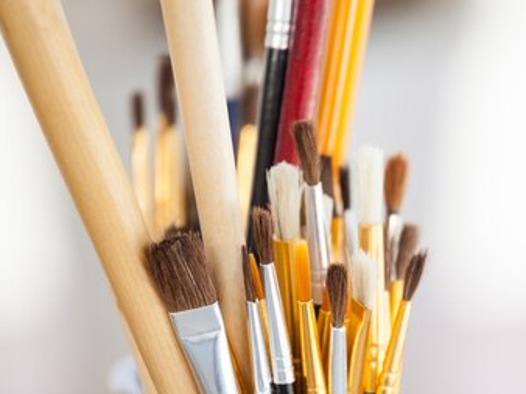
Give me the range from the camera to the paintbrush seen at [375, 254]. Give it in millimetres. Answer: 473 mm
What's the distance to the black paintbrush handle seen at [268, 122] from the camera position? Give it in millimetres. Answer: 475 mm
Depth estimate for pixel [159, 260], please. Give it in millimetres. Answer: 437 mm
How far from the camera would you say the silver ferrule seen at [213, 374] is? Give it in millimetres. Answer: 450 mm
Depth of pixel [171, 200] from the viewer? Give it in millimetres. Answer: 532 mm
